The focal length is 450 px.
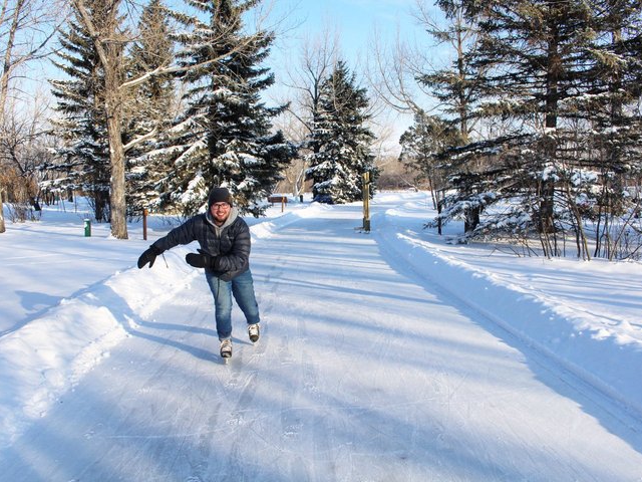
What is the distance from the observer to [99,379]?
12.8ft

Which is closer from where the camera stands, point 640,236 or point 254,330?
point 254,330

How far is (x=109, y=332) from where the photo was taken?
506 cm

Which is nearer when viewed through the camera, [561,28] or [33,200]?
[561,28]

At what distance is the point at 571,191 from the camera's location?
1044 cm

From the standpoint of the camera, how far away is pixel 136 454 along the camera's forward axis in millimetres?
2797

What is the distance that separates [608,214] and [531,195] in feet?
5.67

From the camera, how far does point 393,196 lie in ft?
201

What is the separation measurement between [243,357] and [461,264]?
5.16 metres

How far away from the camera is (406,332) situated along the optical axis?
513 centimetres

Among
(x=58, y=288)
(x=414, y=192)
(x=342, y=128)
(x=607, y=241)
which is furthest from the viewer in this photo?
(x=414, y=192)

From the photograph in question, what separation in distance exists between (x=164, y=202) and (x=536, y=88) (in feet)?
51.2

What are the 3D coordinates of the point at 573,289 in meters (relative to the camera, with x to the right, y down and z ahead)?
(3.65, 0.70, 6.55)

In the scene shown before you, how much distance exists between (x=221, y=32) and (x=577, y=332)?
48.2 ft

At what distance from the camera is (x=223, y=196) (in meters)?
4.20

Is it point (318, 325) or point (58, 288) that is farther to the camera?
point (58, 288)

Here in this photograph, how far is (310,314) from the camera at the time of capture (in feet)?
19.2

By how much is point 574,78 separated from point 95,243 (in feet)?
45.9

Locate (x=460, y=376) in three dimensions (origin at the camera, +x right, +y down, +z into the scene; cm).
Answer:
(123, 118, 395)

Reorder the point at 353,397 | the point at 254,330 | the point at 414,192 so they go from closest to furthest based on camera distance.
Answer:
the point at 353,397 < the point at 254,330 < the point at 414,192

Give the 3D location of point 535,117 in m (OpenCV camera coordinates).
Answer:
(5.56, -3.19, 11.73)

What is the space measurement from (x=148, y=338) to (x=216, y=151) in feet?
54.1

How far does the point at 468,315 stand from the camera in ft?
19.1
